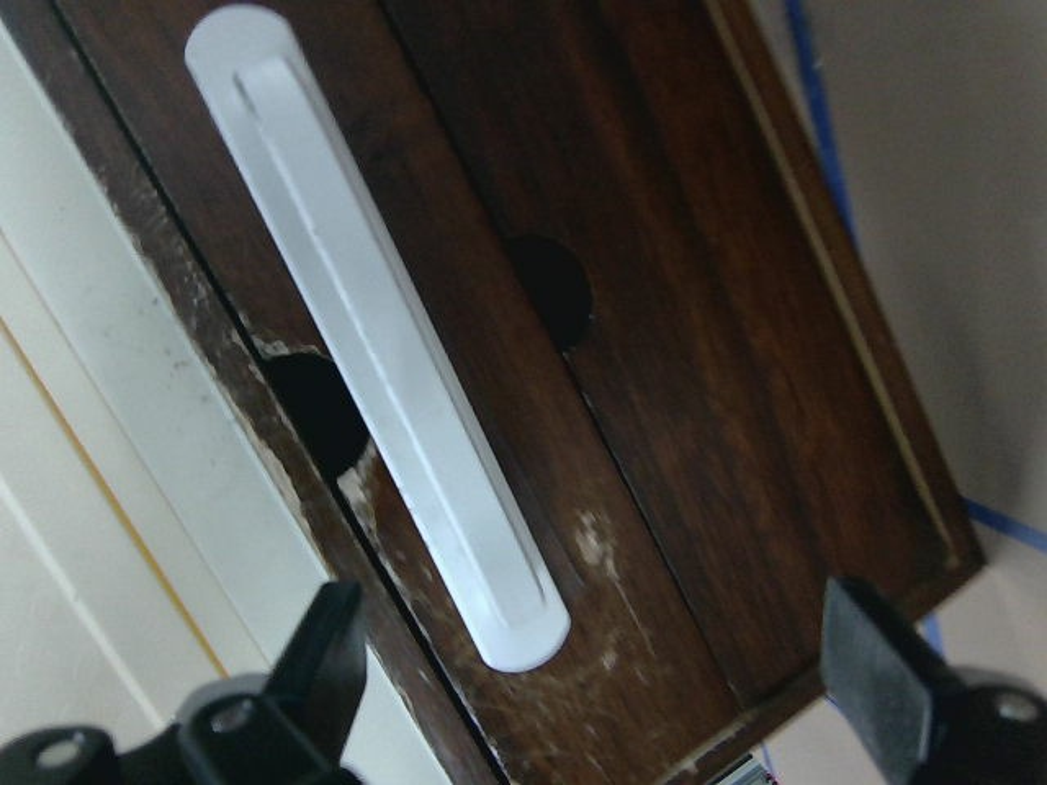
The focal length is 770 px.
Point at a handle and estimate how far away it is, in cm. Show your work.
Location: (256, 82)
Opposite edges: (335, 359), (425, 313)
Apparent span = √((425 − 335)² + (359 − 313)²) = 101 px
Physical span ≈ 2.7 cm
Distance = focal length × physical span / apparent span = 770 × 2.7 / 101 = 20.6 cm
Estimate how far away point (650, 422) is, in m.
0.252
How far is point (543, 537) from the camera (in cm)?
24.4
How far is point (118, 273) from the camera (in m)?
0.211
